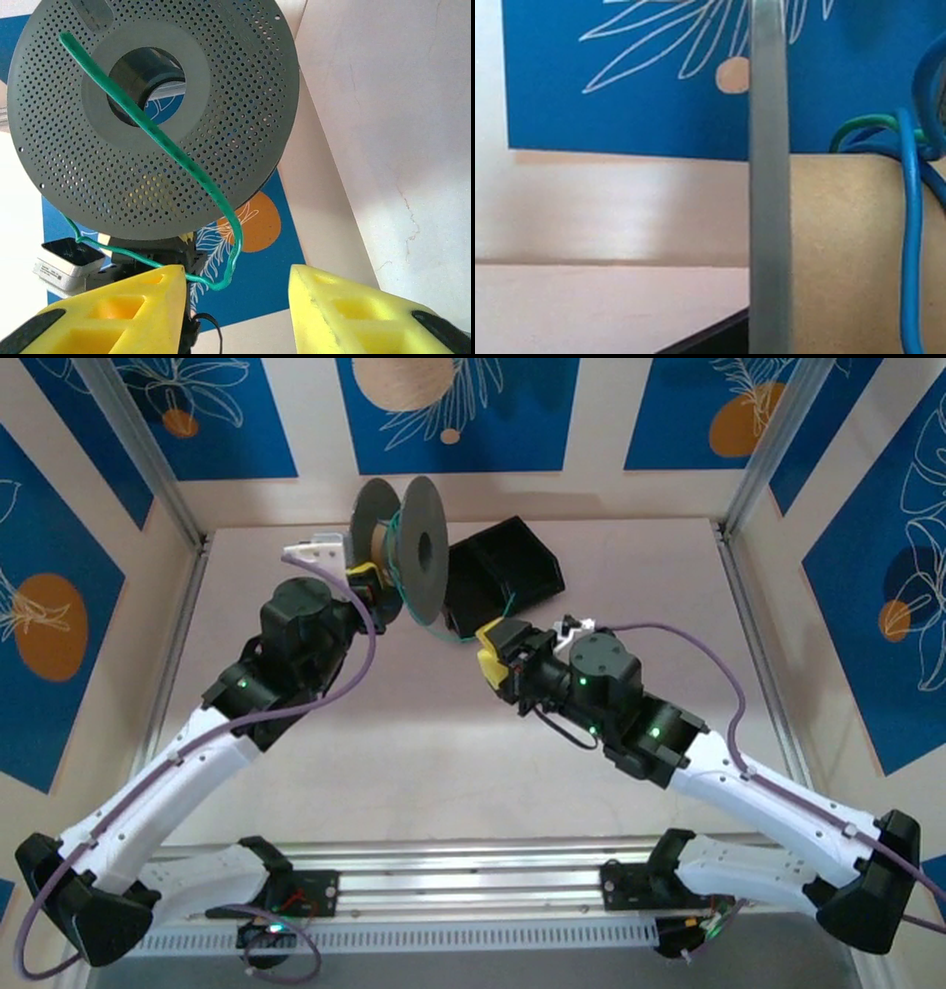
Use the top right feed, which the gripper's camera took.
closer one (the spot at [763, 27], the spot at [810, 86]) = The spot at [763, 27].
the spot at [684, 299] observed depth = 616 mm.
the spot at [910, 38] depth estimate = 554 mm.
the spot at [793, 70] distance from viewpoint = 558 mm.
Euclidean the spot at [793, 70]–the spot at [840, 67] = 44 mm.
